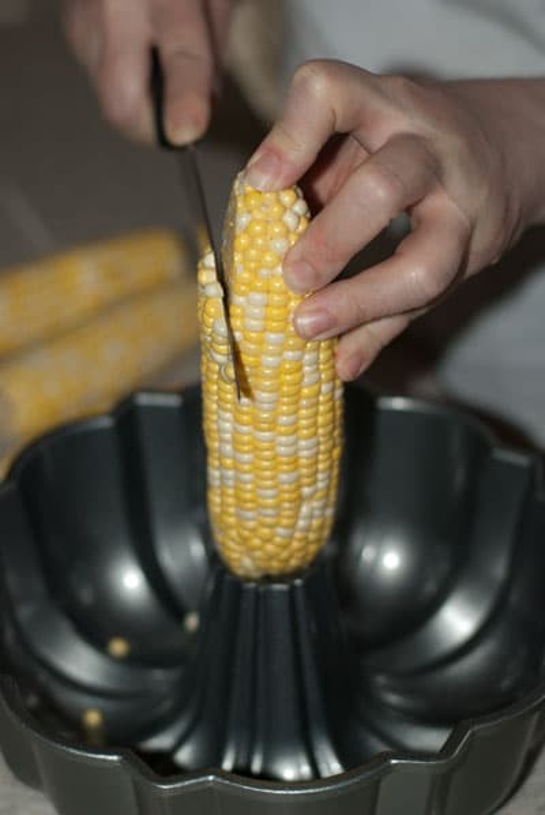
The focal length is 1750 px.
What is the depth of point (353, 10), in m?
0.896
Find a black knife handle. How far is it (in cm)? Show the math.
Position in the image: (158, 100)
Opposite edges: (154, 47), (165, 149)
Apparent span = √((165 − 154)² + (149 − 47)²) = 103 px
True span ≈ 4.5 cm
Distance = focal length × true span / apparent span = 1750 × 4.5 / 103 = 76.5 cm
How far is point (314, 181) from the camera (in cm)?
64.5
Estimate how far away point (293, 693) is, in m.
0.640
